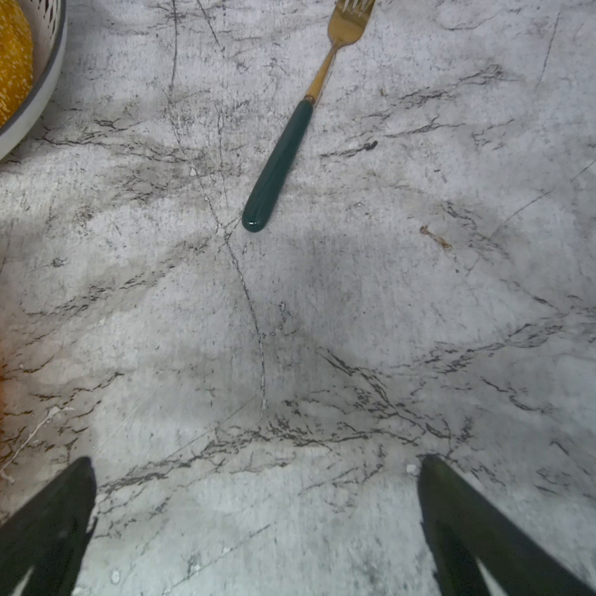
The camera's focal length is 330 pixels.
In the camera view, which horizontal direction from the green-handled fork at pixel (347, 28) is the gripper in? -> left
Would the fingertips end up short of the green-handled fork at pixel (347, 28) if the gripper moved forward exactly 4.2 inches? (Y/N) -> Y.
